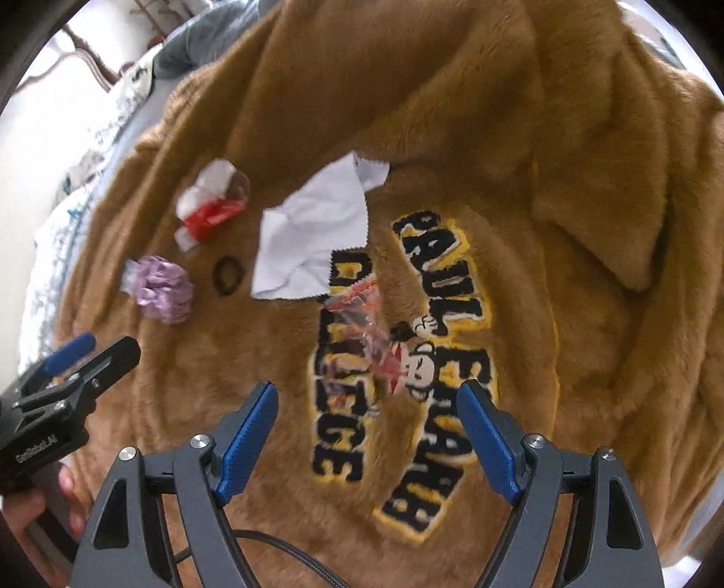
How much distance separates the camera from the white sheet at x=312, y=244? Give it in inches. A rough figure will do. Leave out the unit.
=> 8
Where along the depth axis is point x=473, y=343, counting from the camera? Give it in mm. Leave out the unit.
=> 181
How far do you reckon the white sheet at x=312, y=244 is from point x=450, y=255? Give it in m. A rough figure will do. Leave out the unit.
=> 0.10
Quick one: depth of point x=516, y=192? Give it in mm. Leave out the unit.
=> 180
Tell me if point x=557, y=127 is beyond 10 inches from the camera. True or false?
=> false
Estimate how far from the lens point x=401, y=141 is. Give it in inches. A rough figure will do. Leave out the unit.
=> 7
